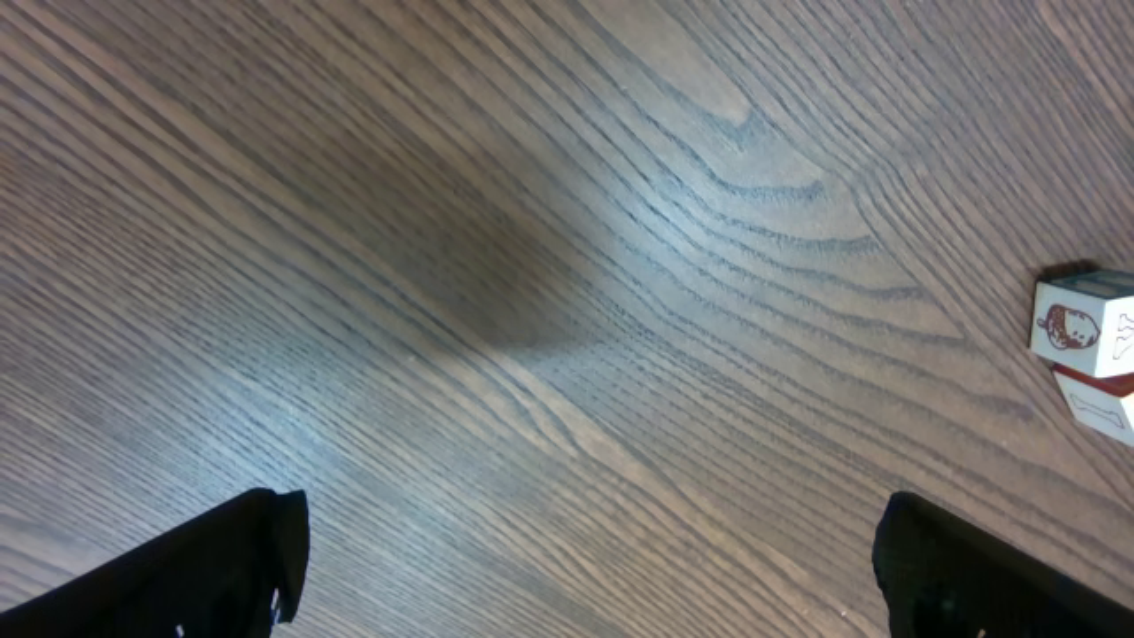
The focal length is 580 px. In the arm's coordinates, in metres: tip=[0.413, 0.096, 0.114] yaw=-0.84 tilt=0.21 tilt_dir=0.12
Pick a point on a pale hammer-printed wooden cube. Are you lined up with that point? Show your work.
Pale hammer-printed wooden cube: pixel (1085, 302)
Spot straight below the gripper: (526, 320)
Gap right in the image: about 0.201 m
Gap up in the image: about 0.010 m
Image right, in the arm's axes = (cos(yaw), sin(yaw)) = (cos(-0.84), sin(-0.84)) = (0.667, -0.745)
Image up, in the arm's axes = (-sin(yaw), cos(yaw)) = (0.745, 0.667)
Move = gap right * image right + gap up * image up = 0.201 * (0.667, -0.745) + 0.010 * (0.745, 0.667) = (0.142, -0.143) m
Goal = tip + move = (0.413, 0.096) + (0.142, -0.143) = (0.555, -0.047) m
Length of the move = sqrt(0.142^2 + (-0.143)^2) = 0.202 m
Lined up (within 0.02 m)? 0.202 >= 0.02, so no
